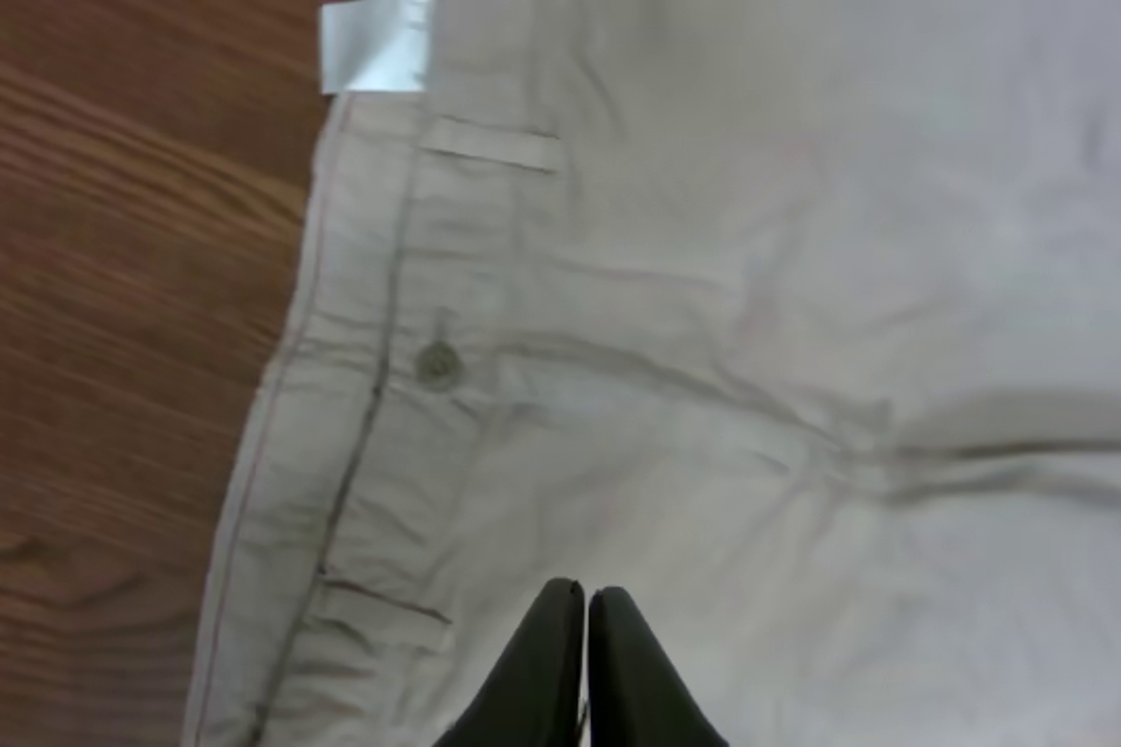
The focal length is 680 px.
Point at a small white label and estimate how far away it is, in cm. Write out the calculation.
Position in the image: (375, 40)
Opposite edges: (321, 46), (427, 46)
Apparent span = 427 - 321 = 106 px
Real span: about 4.0 cm
Depth = focal length * real span / apparent span = 680 * 4.0 / 106 = 25.7 cm
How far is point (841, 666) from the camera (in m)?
0.30
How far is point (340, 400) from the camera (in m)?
0.27
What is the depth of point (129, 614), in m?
0.26
